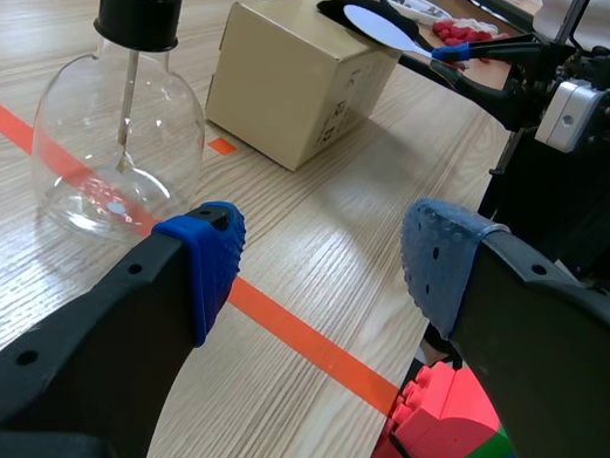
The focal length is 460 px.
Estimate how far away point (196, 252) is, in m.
0.11
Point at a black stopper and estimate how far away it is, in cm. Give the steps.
Pixel: (138, 6)
Edges: (100, 3), (178, 17)
Apparent size = √((178 − 100)² + (17 − 3)²) = 79 px
Actual size ≈ 3.6 cm
Depth = focal length × actual size / apparent size = 460 × 3.6 / 79 = 21.0 cm
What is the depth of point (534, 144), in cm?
38.8
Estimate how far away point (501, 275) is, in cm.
9.8
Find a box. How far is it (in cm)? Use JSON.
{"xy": [297, 79], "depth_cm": 34.6}
